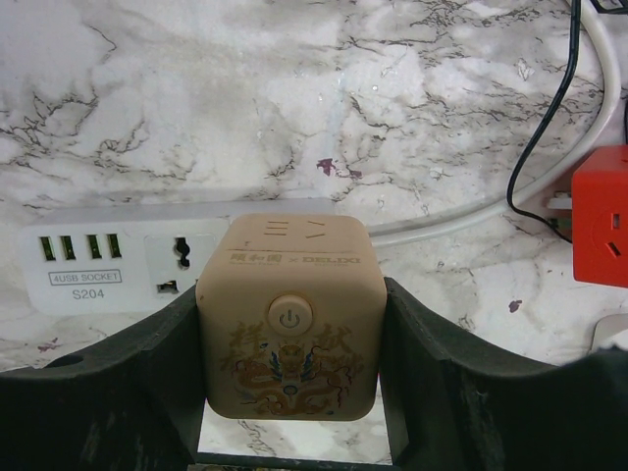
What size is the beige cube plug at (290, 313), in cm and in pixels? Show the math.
Actual span ~ 7.4 cm
Endpoints: (289, 418), (292, 214)
Apparent span = sqrt((292 - 289)**2 + (418 - 214)**2) = 204 px
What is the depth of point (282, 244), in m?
0.129
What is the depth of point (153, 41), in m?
0.185
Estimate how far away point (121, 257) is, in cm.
19.5
